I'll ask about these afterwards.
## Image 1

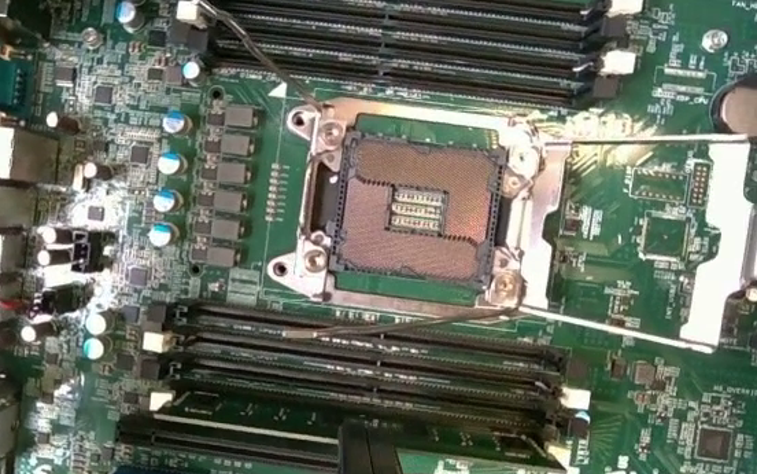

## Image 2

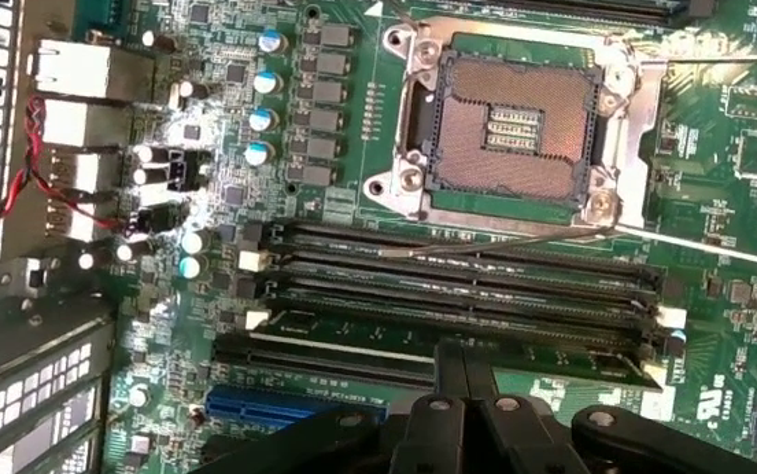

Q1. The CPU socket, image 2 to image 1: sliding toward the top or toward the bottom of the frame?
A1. toward the bottom

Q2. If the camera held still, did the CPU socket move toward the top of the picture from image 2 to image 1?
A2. no

